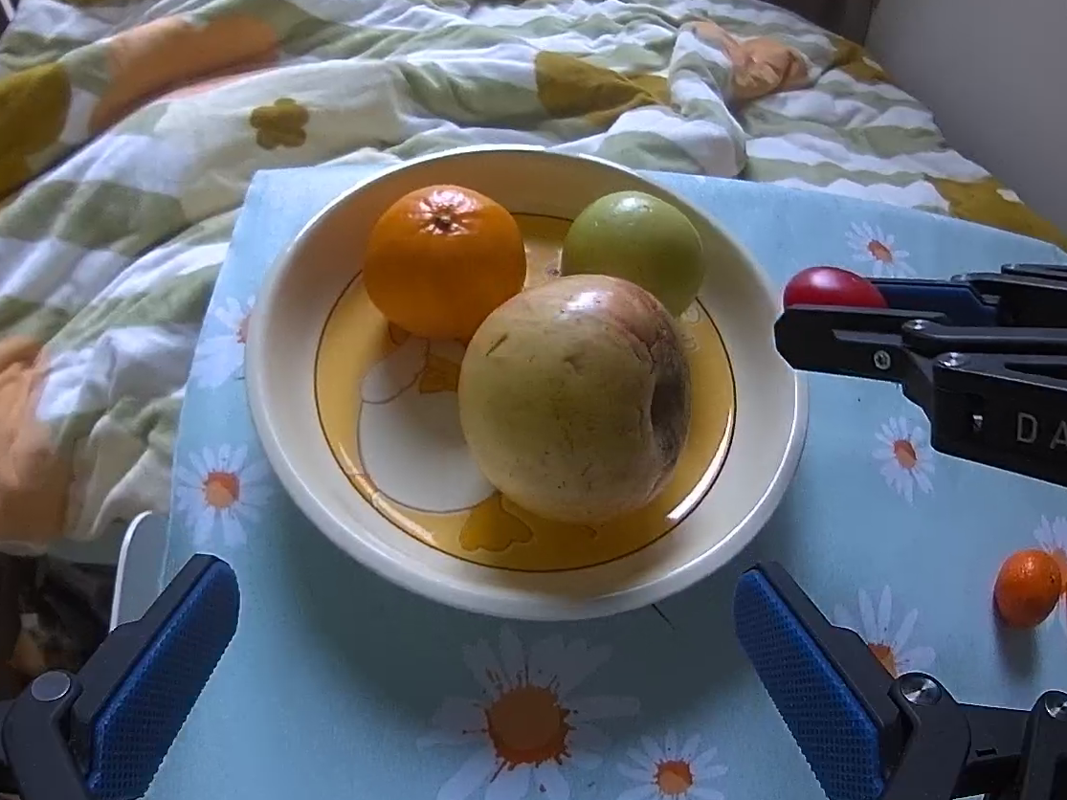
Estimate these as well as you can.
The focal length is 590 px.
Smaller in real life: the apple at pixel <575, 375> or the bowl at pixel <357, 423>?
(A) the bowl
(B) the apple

(B)

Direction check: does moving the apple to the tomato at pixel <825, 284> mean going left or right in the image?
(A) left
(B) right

(B)

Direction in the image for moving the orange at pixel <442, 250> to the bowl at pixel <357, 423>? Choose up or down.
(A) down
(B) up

(A)

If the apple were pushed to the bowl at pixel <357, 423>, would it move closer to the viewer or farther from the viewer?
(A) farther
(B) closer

(A)

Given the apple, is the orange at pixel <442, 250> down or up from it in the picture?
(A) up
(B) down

(A)

